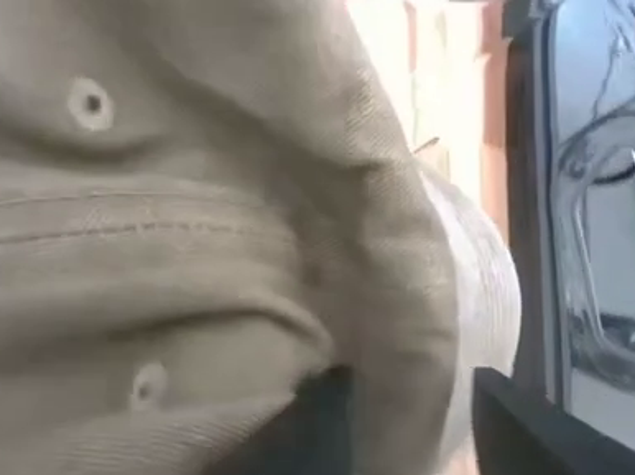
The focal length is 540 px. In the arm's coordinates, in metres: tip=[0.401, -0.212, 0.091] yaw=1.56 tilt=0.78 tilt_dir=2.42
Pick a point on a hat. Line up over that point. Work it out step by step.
Hat: at (91, 247)
Where the gripper would land: (396, 390)
Error right in the image ≈ -0.060 m
Error up in the image ≈ 0.024 m
Image right, in the arm's axes = (cos(yaw), sin(yaw)) = (cos(1.56), sin(1.56)) = (0.011, 1.000)
Image up, in the arm's axes = (-sin(yaw), cos(yaw)) = (-1.000, 0.011)
Move = error right · image right + error up · image up = -0.060 · (0.011, 1.000) + 0.024 · (-1.000, 0.011) = (-0.025, -0.060) m
Target = tip + move = (0.401, -0.212) + (-0.025, -0.060) = (0.376, -0.272) m
Distance to move = √((-0.025)² + (-0.060)²) = 0.065 m
Lined up before moving (within 0.02 m)? 0.065 ≥ 0.02, so no
